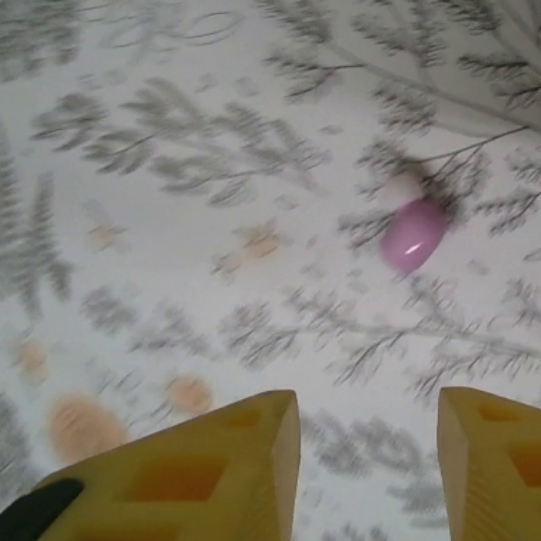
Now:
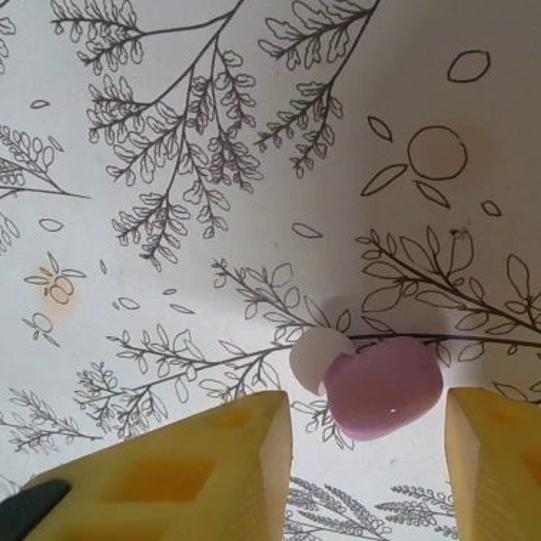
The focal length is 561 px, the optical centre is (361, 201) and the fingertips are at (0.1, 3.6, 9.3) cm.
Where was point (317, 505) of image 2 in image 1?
[383, 447]
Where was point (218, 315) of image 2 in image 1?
[382, 299]
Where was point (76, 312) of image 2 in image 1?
[264, 265]
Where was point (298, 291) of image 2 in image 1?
[452, 300]
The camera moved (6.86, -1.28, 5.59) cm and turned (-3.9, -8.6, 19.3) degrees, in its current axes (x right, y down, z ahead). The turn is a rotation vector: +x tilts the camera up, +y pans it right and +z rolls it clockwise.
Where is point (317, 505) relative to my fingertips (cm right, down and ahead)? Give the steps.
Same point in image 1: (383, 447)
Lens distortion: small
With the camera's turn undone = (383, 447) rotated by (3.9, 8.6, -19.3) degrees = (540, 374)
Parallax in x = 540 - 317 = 223 px
Pixels from centre = 540 - 361 = 179 px
Depth = (focal length * move right - pixels from centre * move ahead) / parallax = (561 * 6.86 - 179 * 5.59) / 223 = (3848.46 - 1000.61) / 223 = 2847.85 / 223 = 12.8 cm
Right of the camera = (x - centre x) * depth / focal length = (317 - 361) * 12.8 / 561 = -1.0 cm
Down from the camera = (y - centre y) * depth / focal length = (505 - 201) * 12.8 / 561 = 6.9 cm
Offset = (right, down, depth) - fingertips = (-1.0, 6.9, 12.8) - (0.1, 3.6, 9.3) = (-1.1, 3.3, 3.5) cm
If I closed now, would that point be between the fingertips? no
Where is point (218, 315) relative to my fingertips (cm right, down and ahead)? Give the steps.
Same point in image 1: (382, 299)
Lens distortion: small
With the camera's turn undone = (382, 299) rotated by (3.9, 8.6, -19.3) degrees = (491, 236)
Parallax in x = 491 - 218 = 273 px
Pixels from centre = 491 - 361 = 130 px
Depth = (focal length * move right - pixels from centre * move ahead) / parallax = (561 * 6.86 - 130 * 5.59) / 273 = (3848.46 - 726.7) / 273 = 3121.76 / 273 = 11.4 cm
Right of the camera = (x - centre x) * depth / focal length = (218 - 361) * 11.4 / 561 = -2.9 cm
Down from the camera = (y - centre y) * depth / focal length = (315 - 201) * 11.4 / 561 = 2.3 cm
Offset = (right, down, depth) - fingertips = (-2.9, 2.3, 11.4) - (0.1, 3.6, 9.3) = (-3.0, -1.3, 2.1) cm
If I closed now, would that point be between the fingertips? no
